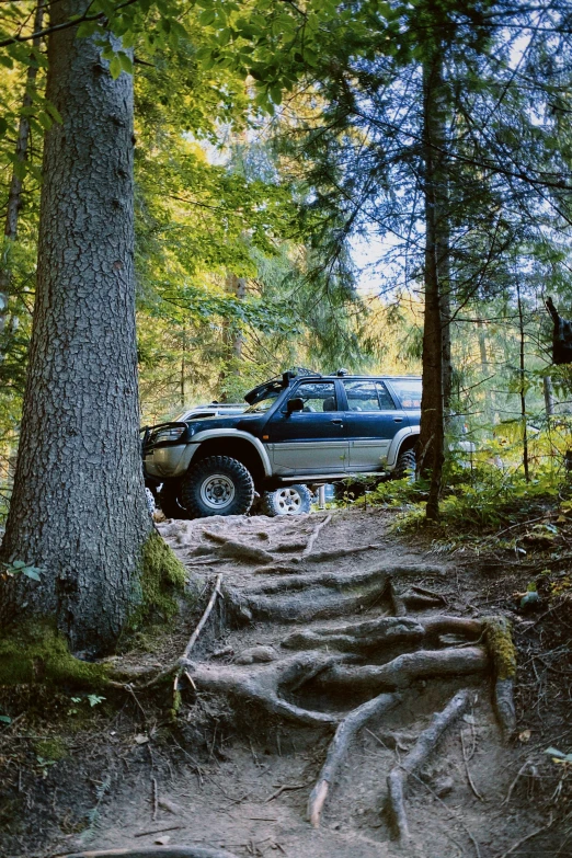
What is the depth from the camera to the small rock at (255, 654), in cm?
378.1
